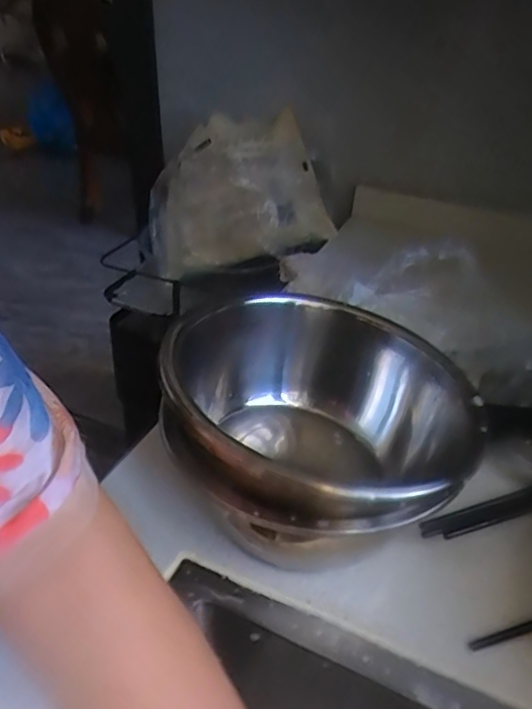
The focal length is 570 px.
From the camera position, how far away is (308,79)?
835 millimetres

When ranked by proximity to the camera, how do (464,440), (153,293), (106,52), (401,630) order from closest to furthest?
1. (401,630)
2. (464,440)
3. (153,293)
4. (106,52)

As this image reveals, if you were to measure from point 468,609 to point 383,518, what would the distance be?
111 mm

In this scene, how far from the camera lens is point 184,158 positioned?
32.20 inches

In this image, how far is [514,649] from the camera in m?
0.330

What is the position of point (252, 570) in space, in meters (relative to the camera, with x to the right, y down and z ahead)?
(-0.009, 0.140, 0.369)

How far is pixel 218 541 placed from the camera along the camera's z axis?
1.244 feet

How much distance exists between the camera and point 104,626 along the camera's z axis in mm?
254

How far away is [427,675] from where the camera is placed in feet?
1.062

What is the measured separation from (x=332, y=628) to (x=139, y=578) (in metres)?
0.139

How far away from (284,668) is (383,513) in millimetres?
139

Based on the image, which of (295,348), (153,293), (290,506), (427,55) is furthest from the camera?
(153,293)

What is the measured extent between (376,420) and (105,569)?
9.19 inches

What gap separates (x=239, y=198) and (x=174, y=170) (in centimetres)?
14.4

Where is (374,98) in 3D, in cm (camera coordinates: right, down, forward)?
(15.3, -36.1, 80.1)

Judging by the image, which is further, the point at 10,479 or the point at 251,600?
the point at 251,600

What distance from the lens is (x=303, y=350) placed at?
41.6cm

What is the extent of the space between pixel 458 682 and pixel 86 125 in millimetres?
2184

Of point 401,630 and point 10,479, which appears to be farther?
point 401,630

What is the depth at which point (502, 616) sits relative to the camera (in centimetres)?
34.9

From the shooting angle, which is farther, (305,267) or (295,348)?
(305,267)

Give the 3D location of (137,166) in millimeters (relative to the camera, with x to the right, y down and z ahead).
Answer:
(-392, -574, 1732)

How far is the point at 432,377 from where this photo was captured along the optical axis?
0.397 meters
